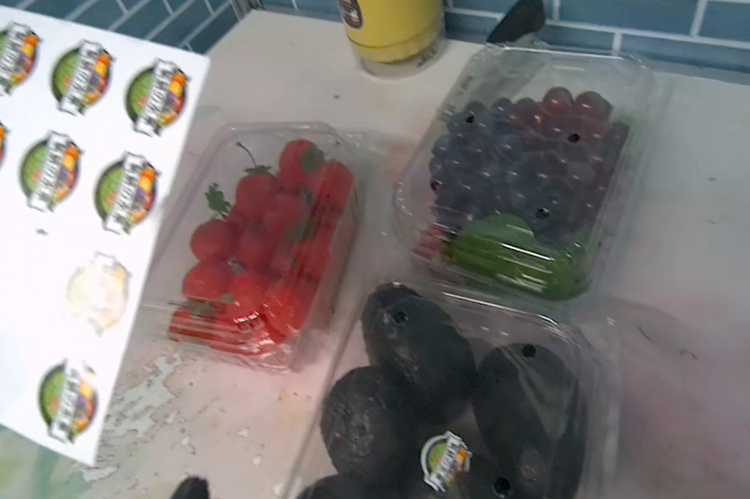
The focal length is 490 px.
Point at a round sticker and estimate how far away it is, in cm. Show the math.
Pixel: (445, 460)
Edges: (422, 480), (462, 440)
Span in pixels = sqrt((462 - 422)**2 + (480 - 440)**2) = 57 px
True span ~ 2.7 cm
Distance from the camera = focal length * true span / span in pixels = 490 * 2.7 / 57 = 23.2 cm
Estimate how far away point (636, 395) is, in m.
0.309
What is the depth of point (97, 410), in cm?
14.3
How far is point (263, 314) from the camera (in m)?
0.357
